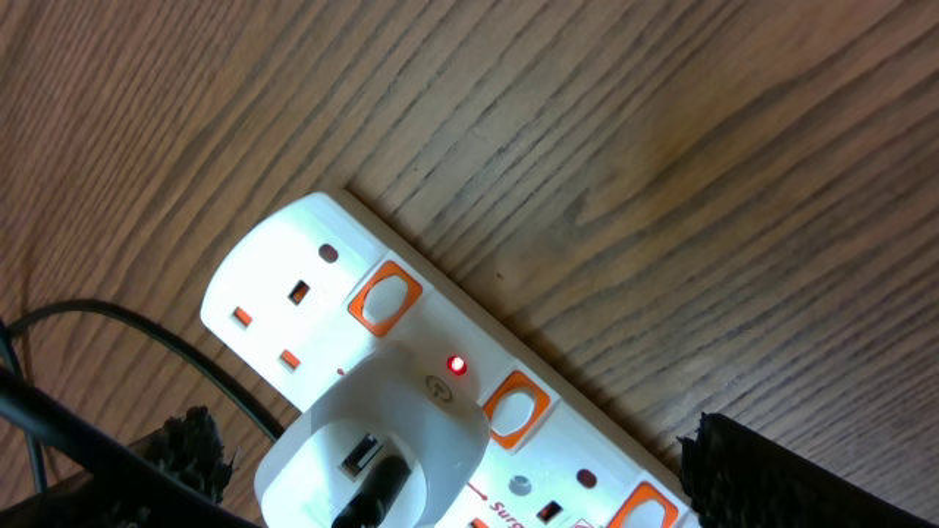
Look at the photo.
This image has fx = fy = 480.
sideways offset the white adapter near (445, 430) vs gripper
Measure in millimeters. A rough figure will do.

left by 6

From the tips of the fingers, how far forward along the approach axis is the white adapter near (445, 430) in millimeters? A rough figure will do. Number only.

29

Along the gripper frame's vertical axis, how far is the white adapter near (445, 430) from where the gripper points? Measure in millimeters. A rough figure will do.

down by 26

